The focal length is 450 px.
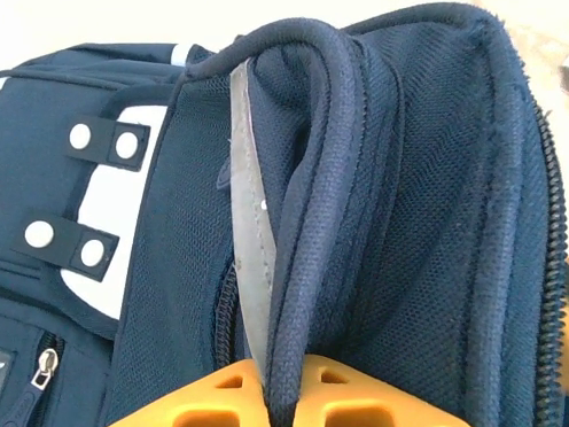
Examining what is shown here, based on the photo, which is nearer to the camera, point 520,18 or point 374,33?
point 374,33

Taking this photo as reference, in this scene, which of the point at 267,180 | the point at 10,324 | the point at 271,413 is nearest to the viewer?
the point at 271,413

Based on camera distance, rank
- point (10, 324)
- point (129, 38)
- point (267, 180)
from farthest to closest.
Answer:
point (129, 38) > point (10, 324) > point (267, 180)

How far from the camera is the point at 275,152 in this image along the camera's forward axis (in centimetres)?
10.1

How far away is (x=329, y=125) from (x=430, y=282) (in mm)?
34

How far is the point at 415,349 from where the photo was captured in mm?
81

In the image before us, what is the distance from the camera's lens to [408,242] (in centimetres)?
9.1

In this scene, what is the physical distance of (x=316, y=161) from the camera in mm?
82

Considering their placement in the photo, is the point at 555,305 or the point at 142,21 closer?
the point at 555,305

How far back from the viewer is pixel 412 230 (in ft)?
0.298

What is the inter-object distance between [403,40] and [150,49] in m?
0.230

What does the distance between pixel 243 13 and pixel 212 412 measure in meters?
0.440

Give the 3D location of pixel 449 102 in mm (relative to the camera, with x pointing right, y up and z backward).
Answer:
(33, 22, -92)

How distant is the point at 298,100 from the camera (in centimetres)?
10.3

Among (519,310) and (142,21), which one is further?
(142,21)

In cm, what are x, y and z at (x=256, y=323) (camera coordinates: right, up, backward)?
(-0.6, -2.1, -8.8)

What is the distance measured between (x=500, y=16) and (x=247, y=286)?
50.9 cm

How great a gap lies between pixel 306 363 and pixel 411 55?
0.070 metres

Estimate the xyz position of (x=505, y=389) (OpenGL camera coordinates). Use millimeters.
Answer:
(37, -30, -75)

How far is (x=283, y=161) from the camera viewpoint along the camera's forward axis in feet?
0.329

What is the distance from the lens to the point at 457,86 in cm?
9.1

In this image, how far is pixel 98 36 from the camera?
1.347ft

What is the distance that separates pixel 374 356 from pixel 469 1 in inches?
19.97
